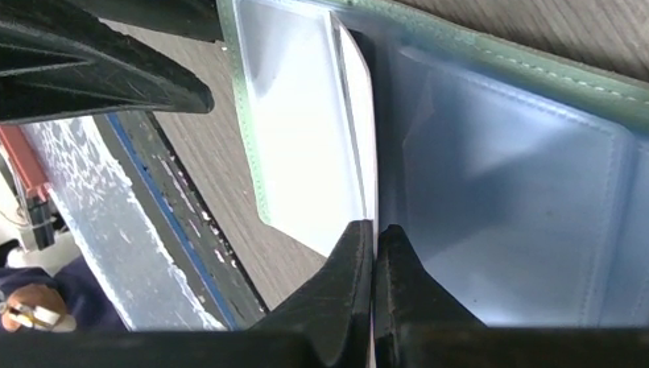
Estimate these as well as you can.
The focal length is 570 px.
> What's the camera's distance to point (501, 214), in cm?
Looks like 12.6 cm.
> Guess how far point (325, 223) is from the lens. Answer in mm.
Roughly 190 mm.
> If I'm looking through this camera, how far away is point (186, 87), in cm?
The camera is 18.0 cm from point (186, 87).
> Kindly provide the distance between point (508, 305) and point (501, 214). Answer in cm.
Roughly 2.7 cm in a straight line.
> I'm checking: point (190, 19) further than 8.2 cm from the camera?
Yes
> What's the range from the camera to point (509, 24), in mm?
About 110 mm.
